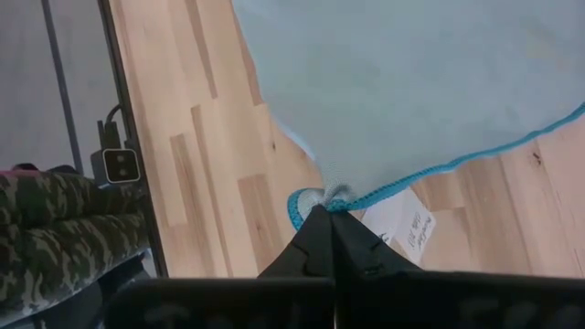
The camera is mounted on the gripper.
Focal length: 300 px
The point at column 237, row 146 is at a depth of 34 cm.
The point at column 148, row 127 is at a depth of 40 cm.
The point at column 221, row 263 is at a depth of 36 cm.
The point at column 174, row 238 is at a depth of 39 cm.
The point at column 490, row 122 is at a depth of 24 cm.
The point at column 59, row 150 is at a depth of 165 cm.
